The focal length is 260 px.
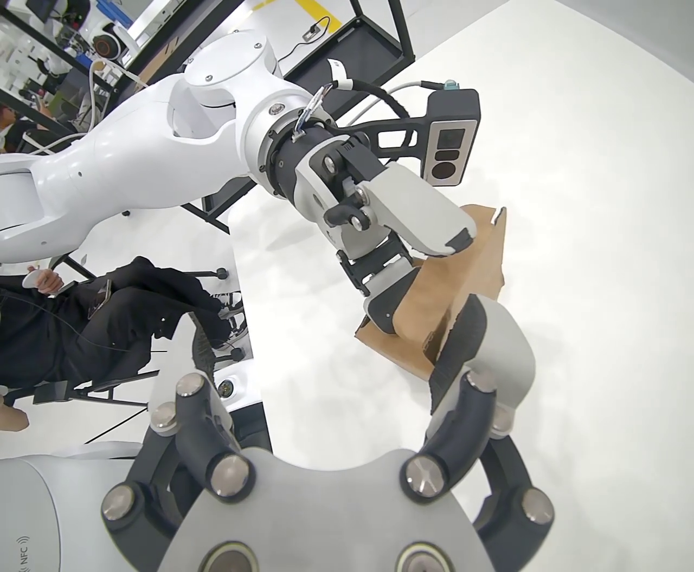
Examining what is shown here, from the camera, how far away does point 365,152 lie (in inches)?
4.82

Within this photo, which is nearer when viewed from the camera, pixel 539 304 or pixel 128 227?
pixel 539 304

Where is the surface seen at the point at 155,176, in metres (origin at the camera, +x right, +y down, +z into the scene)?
(-0.161, -0.094, 0.223)

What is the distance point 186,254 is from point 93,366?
805 mm

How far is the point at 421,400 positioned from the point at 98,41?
8.298 feet

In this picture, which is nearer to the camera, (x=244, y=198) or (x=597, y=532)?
(x=597, y=532)

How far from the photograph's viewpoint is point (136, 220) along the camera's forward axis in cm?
183.2

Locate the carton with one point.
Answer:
(466, 271)

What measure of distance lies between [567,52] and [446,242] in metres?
0.422

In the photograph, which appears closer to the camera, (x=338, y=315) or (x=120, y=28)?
(x=338, y=315)

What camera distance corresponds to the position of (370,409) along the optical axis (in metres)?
0.282

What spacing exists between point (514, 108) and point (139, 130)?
0.405m

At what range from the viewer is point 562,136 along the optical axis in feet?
0.886

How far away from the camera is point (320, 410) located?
1.004ft

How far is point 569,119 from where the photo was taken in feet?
0.889

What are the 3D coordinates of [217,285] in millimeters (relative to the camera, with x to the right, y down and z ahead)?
(-598, 15, 1275)

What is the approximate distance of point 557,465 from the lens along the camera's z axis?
201 millimetres

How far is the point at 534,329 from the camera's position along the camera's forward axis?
236 mm
